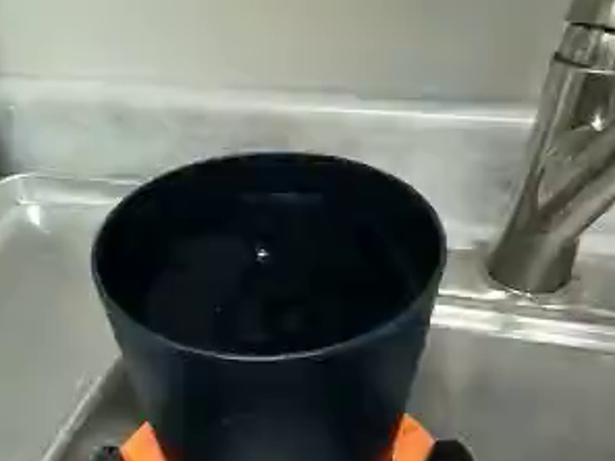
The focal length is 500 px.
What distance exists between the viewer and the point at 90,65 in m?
0.48

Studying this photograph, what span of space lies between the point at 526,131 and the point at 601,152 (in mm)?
148

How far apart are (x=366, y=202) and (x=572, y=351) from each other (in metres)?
0.28

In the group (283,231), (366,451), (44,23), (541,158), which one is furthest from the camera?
(44,23)

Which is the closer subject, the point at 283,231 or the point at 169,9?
the point at 283,231

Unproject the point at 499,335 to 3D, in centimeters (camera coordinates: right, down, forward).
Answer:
(13.4, 7.5, 34.8)

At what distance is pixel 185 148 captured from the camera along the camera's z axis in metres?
0.47

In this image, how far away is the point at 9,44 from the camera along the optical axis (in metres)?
0.48

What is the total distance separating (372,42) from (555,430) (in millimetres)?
333

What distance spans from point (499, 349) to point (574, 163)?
13.8cm

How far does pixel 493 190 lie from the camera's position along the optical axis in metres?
0.43

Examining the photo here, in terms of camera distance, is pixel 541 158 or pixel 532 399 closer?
pixel 541 158

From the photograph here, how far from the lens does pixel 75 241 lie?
1.493ft

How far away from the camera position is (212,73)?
460 mm

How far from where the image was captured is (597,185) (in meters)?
0.28

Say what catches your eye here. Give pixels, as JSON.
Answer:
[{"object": "dark blue cup", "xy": [269, 416]}]

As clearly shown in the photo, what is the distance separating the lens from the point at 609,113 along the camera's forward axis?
0.29 metres

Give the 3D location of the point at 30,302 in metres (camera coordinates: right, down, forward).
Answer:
(-0.231, 0.059, 0.394)
